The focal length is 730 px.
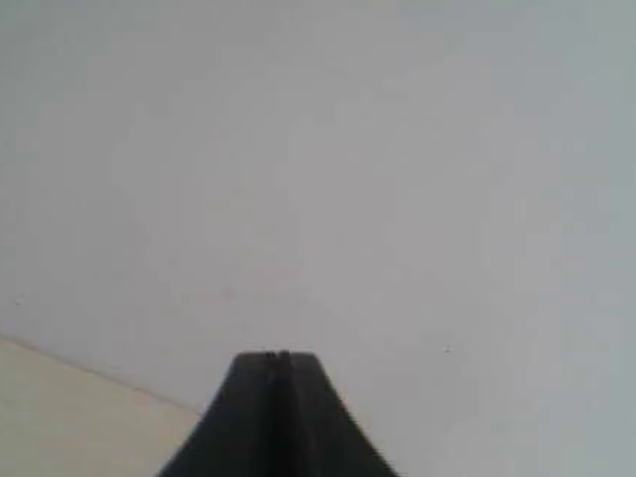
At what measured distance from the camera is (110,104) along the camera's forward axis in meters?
0.601

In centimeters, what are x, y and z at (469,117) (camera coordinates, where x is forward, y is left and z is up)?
(65.8, -13.4, 10.8)

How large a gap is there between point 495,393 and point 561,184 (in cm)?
21.8

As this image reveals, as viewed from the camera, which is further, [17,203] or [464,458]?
[464,458]

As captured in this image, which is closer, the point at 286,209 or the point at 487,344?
the point at 286,209

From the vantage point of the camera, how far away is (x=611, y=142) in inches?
27.06

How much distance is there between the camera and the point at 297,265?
2.207 feet

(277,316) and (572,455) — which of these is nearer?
(277,316)

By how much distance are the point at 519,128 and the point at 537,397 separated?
279 mm

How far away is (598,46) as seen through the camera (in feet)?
2.157

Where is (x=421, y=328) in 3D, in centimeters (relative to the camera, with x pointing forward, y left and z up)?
(71.3, -9.9, -8.6)

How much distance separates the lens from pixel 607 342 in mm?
754

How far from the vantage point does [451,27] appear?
63.1cm

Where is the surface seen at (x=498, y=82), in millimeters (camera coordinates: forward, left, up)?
(652, -159, 138)

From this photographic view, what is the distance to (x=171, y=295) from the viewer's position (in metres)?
0.663

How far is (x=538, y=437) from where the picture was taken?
777mm

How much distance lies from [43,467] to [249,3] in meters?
0.392

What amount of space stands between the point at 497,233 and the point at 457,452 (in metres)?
0.235

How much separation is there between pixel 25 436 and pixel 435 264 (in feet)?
1.254

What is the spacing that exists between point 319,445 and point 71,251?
590 mm

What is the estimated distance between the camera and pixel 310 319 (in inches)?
27.24
